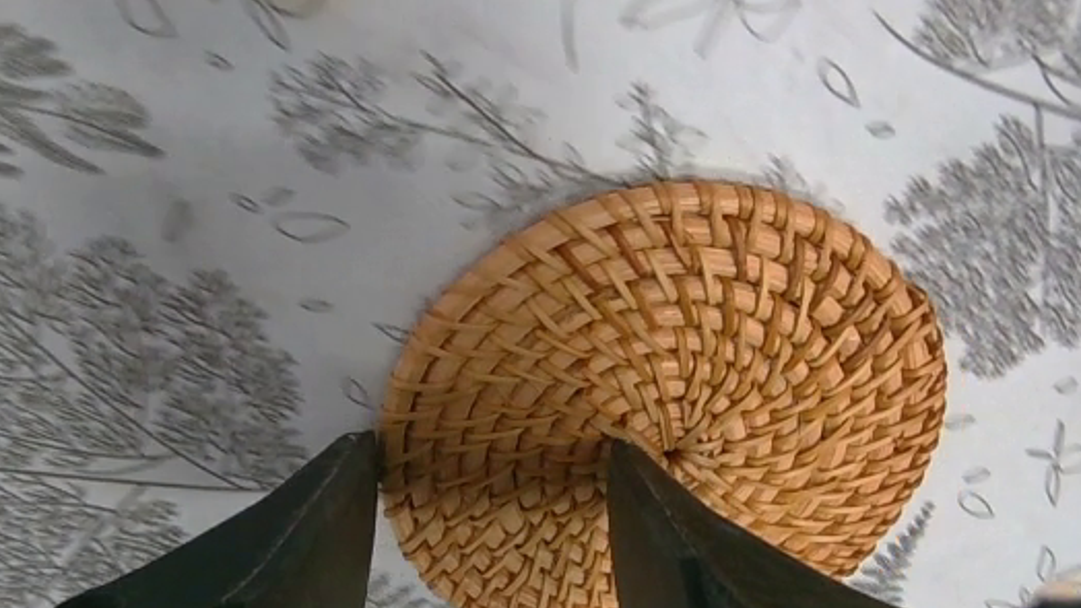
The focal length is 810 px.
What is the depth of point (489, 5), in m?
0.118
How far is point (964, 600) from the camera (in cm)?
18.4
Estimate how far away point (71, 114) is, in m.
0.121
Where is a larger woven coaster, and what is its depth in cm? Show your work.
Position in the image: (714, 324)
Opposite edges: (388, 514), (929, 305)
Size in pixels = √((929 - 388)² + (514 - 305)²) = 580 px
Real size ≈ 10.6 cm
Depth = focal length × real size / size in pixels = 810 × 10.6 / 580 = 14.8 cm
